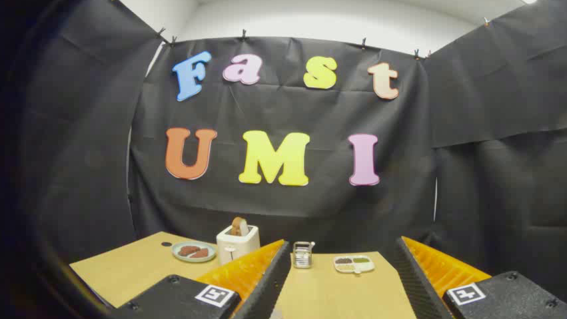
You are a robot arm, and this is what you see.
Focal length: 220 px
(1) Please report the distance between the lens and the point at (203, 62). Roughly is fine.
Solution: 53 inches
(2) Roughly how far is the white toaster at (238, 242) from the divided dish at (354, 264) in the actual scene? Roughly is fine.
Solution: 18 inches
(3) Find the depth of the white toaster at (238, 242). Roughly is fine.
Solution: 28 inches
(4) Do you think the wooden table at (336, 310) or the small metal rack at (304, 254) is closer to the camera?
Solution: the wooden table
